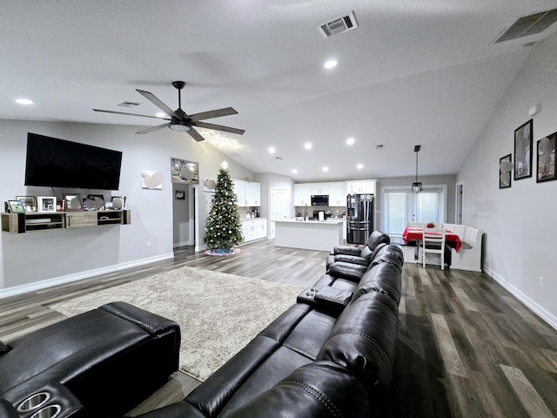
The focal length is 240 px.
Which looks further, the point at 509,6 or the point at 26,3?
the point at 509,6

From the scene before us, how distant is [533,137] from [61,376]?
535 cm

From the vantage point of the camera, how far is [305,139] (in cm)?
619

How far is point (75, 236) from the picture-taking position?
4.41m

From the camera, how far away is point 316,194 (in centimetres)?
964

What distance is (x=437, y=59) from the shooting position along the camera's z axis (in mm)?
2922

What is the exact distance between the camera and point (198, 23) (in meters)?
2.00

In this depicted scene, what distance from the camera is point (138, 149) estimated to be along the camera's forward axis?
537cm

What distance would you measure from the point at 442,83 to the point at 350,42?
7.78 ft

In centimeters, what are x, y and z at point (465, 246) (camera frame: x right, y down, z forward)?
(397, 80, 508)

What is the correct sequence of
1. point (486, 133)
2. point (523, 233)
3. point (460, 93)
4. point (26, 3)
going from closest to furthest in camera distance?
point (26, 3)
point (523, 233)
point (460, 93)
point (486, 133)

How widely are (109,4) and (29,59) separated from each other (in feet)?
4.10

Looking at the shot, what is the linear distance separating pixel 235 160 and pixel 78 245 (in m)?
5.07

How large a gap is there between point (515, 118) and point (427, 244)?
3.03 metres

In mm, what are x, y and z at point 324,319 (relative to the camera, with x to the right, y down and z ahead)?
(373, 898, 1949)

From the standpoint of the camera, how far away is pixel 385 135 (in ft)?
18.2

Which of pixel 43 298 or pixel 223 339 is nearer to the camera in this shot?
pixel 223 339

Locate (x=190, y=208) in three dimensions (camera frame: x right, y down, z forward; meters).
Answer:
(-2.84, -0.01, 7.68)

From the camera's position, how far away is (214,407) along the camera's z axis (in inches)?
43.6

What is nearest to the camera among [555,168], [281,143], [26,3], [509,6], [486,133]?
[26,3]

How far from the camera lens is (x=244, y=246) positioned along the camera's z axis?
25.3 feet

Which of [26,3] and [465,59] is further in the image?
[465,59]

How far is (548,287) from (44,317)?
6.08m
